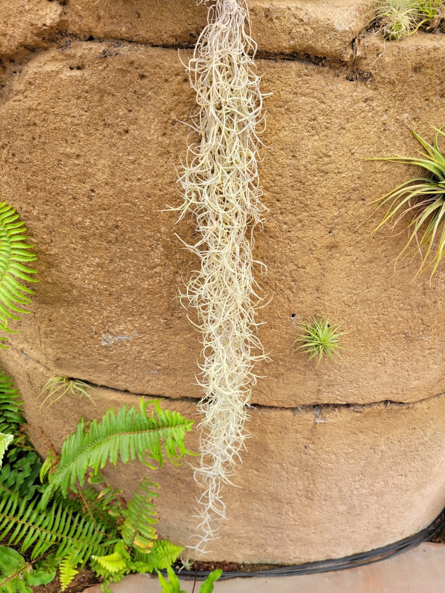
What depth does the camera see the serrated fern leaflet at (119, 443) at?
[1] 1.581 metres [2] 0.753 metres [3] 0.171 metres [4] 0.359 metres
2
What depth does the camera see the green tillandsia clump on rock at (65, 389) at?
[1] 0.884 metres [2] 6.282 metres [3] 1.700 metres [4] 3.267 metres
1
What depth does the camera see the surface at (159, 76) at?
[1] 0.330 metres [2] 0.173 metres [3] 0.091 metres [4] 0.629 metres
4
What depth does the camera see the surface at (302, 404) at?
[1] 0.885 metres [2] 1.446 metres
1
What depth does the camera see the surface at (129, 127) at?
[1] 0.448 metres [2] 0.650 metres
2
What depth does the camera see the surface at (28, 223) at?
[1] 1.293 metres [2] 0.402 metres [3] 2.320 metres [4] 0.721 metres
4
